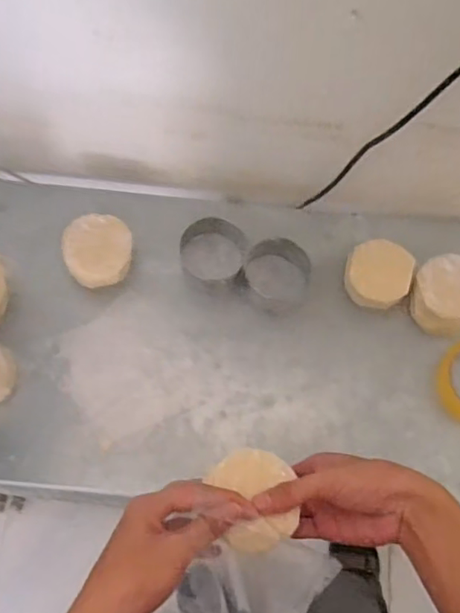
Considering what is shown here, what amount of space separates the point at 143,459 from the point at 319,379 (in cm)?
23.4

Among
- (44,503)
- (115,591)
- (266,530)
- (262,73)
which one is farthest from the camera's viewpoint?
(44,503)

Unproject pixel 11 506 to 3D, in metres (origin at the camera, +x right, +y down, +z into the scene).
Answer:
(-0.505, 0.462, 1.328)

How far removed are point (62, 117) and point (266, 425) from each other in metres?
0.444

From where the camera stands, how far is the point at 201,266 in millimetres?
756

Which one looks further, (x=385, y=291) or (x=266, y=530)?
(x=385, y=291)

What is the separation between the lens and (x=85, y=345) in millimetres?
725

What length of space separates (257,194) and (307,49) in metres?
0.246

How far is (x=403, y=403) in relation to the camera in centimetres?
71.6

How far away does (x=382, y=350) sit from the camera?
2.464ft

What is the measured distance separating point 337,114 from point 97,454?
1.530ft

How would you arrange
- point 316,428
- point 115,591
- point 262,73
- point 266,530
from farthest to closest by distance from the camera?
point 316,428 > point 262,73 > point 266,530 > point 115,591

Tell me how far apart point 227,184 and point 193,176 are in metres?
0.046

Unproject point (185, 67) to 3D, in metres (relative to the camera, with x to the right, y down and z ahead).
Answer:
(-0.046, -0.246, 0.622)

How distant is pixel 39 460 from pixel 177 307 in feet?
0.809

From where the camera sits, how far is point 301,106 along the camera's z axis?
654 mm

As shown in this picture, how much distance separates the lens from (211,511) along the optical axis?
447mm

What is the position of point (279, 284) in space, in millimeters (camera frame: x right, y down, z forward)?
(63, -27, 758)

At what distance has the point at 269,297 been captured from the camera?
75.2cm

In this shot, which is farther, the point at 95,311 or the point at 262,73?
the point at 95,311

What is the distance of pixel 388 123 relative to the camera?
24.73 inches

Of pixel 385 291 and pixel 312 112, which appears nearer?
pixel 312 112

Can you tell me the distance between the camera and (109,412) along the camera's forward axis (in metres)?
0.697
